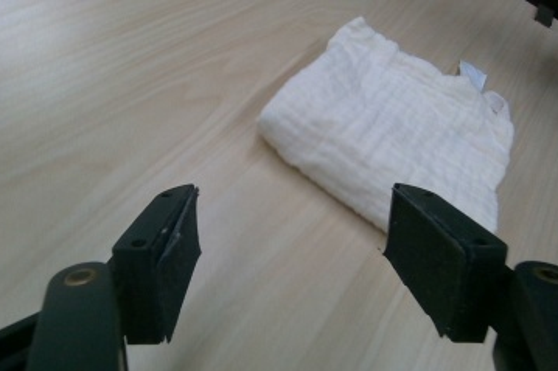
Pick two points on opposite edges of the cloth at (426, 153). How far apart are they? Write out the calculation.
Physical size ≈ 15.0 cm
Endpoints: (303, 69), (498, 202)
Apparent size = √((498 - 303)² + (202 - 69)²) = 236 px
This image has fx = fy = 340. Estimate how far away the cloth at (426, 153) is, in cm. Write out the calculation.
Depth = focal length × physical size / apparent size = 340 × 15.0 / 236 = 21.6 cm
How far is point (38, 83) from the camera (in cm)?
19.2
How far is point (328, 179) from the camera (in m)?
0.197
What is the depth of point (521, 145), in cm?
27.0
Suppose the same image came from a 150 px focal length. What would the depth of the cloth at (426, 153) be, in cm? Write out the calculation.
Depth = focal length × physical size / apparent size = 150 × 15.0 / 236 = 9.5 cm
